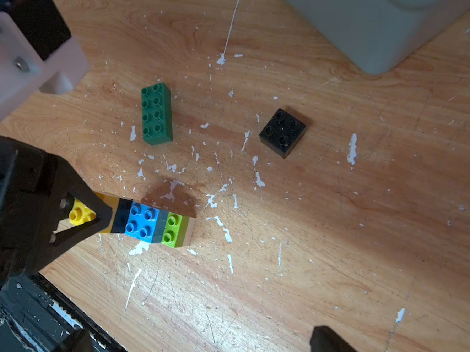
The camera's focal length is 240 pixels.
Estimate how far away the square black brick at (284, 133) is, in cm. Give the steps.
Real size ≈ 3.4 cm
Opposite edges: (268, 121), (297, 143)
Apparent size = √((297 - 268)² + (143 - 121)²) = 36 px
Depth = focal length · real size / apparent size = 240 · 3.4 / 36 = 22.7 cm
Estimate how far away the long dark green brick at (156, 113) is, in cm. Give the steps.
Real size ≈ 3.5 cm
Opposite edges: (142, 114), (171, 113)
Apparent size = √((171 - 142)² + (114 - 113)²) = 29 px
Depth = focal length · real size / apparent size = 240 · 3.5 / 29 = 29.0 cm
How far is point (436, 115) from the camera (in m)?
0.207
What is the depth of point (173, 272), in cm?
27.8
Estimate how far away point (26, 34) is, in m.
0.136
